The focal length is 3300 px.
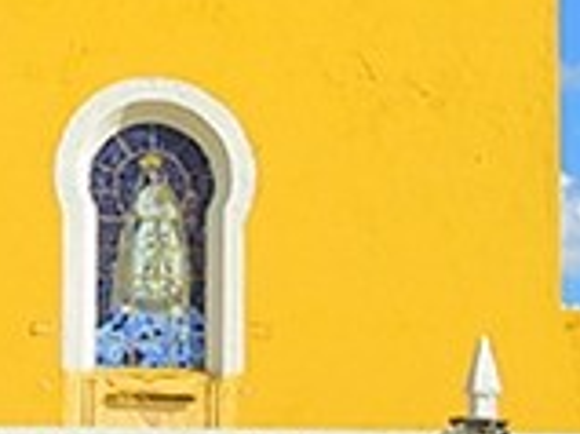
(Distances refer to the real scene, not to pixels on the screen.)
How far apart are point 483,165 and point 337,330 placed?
7.74 feet

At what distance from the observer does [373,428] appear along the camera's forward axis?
110ft

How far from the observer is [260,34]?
34.3 meters

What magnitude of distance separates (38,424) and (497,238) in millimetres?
5191

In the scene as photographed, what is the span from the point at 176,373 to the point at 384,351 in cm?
213

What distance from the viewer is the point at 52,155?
110ft

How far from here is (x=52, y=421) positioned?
33061mm

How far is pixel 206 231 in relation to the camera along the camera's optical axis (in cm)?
3406

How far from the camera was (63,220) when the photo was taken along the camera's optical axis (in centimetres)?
3354

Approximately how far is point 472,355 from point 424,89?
2838mm

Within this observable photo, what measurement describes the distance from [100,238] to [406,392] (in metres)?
3.51

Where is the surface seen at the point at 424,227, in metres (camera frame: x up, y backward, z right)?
(-0.11, -34.11, 1.39)

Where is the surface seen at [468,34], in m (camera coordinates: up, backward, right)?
(1.90, -34.60, 1.86)

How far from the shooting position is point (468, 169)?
34324mm

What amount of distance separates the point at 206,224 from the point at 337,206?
53.7 inches

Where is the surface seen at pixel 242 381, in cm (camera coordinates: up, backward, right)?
(-167, -3354, -48)

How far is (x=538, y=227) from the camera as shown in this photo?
3431cm

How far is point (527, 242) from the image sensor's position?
34271mm
